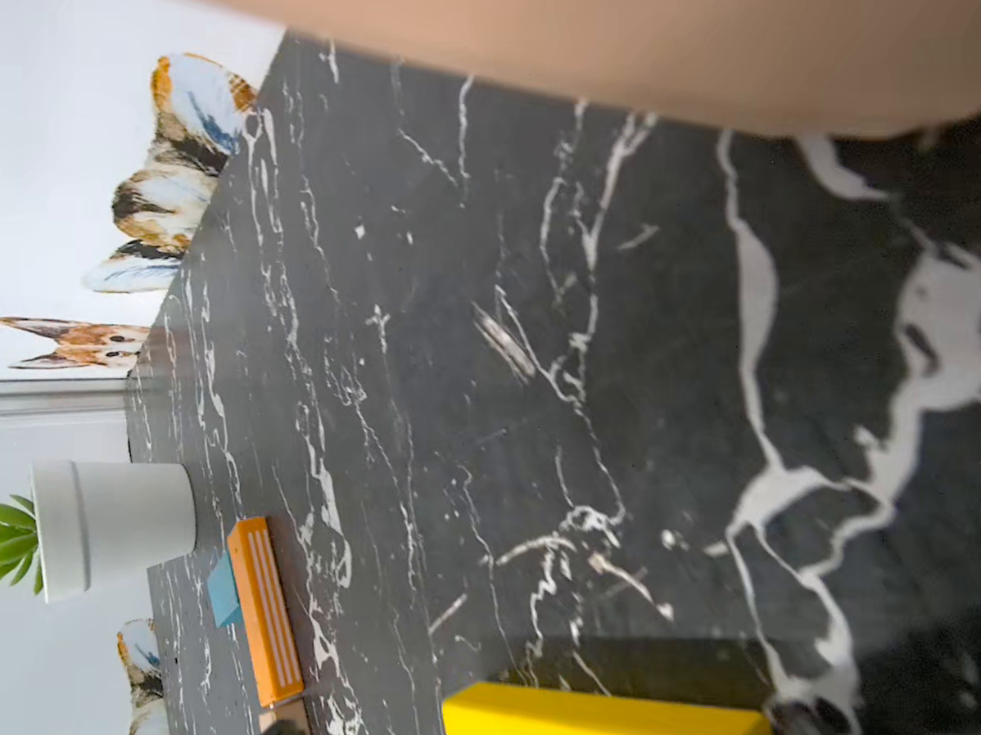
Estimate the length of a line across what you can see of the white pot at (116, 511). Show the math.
Real size ≈ 7.7 cm
Edge pixels: (109, 463), (122, 577)
Apparent size = sqrt((122 - 109)^2 + (577 - 463)^2) = 115 px
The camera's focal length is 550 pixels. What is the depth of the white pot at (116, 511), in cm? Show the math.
Depth = focal length * real size / apparent size = 550 * 7.7 / 115 = 36.8 cm
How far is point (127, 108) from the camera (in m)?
0.30
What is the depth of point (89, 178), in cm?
34.2
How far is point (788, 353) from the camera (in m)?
0.09
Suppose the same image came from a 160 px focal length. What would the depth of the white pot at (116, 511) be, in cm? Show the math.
Depth = focal length * real size / apparent size = 160 * 7.7 / 115 = 10.7 cm
